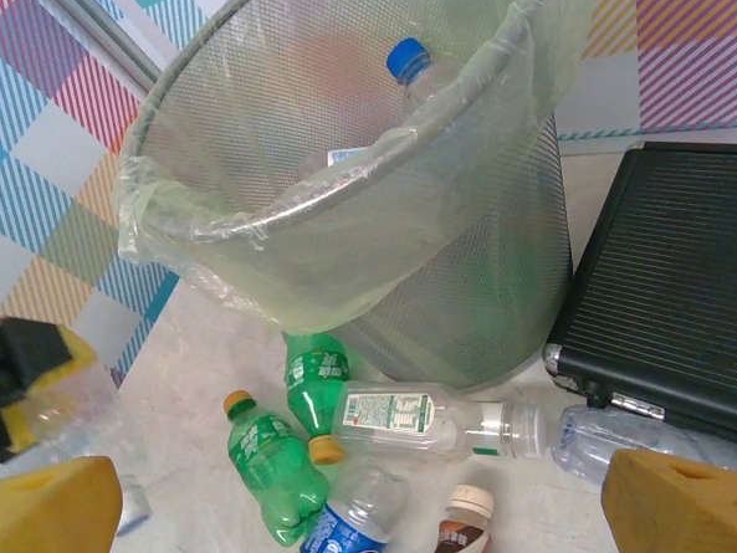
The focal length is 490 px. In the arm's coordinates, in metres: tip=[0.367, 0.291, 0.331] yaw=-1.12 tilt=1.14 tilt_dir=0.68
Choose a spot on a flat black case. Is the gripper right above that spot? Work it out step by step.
Flat black case: pixel (669, 282)
Spot straight below the gripper: below the picture
Gap right in the picture: about 0.113 m
Gap up in the picture: about 0.172 m
Picture right, in the arm's axes = (cos(yaw), sin(yaw)) = (cos(-1.12), sin(-1.12)) = (0.436, -0.900)
Picture up, in the arm's axes = (-sin(yaw), cos(yaw)) = (0.900, 0.436)
Move = gap right * picture right + gap up * picture up = 0.113 * (0.436, -0.900) + 0.172 * (0.900, 0.436) = (0.204, -0.027) m
Target = tip + move = (0.367, 0.291) + (0.204, -0.027) = (0.571, 0.264) m
Distance to move = sqrt(0.204^2 + (-0.027)^2) = 0.206 m
Lined up (within 0.02 m)? 0.206 >= 0.02, so no
